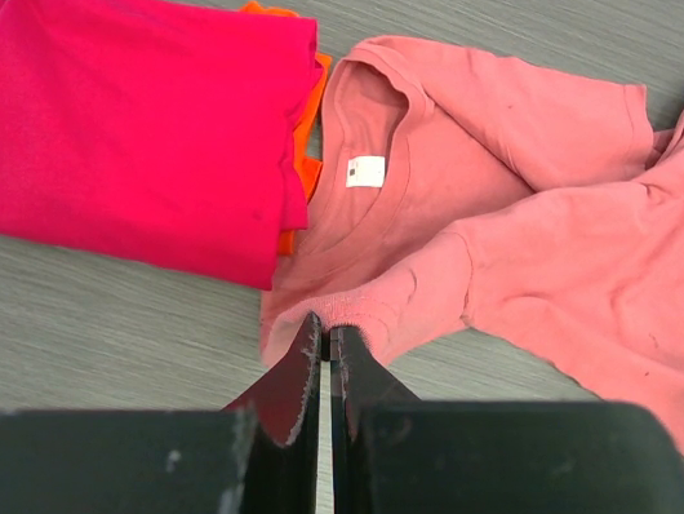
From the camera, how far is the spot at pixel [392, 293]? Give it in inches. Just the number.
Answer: 12.0
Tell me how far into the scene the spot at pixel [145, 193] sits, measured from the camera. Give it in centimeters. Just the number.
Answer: 32.6
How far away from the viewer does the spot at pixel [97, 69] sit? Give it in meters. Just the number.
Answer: 0.356
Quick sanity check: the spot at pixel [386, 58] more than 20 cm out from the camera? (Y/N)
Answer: Y
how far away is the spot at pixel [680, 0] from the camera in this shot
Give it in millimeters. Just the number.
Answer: 531
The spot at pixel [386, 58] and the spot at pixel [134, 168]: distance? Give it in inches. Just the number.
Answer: 8.8
